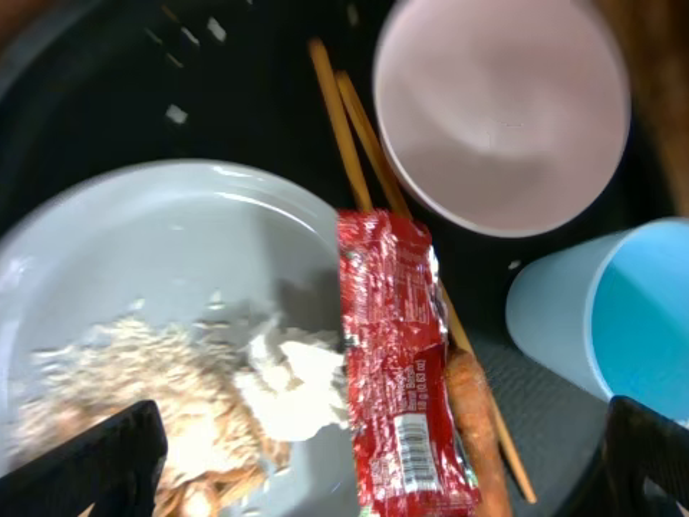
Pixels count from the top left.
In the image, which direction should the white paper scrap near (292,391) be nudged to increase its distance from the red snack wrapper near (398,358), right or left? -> left
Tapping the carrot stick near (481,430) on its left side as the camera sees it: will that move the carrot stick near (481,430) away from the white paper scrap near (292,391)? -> yes
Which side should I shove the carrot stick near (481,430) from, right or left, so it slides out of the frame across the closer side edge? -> left
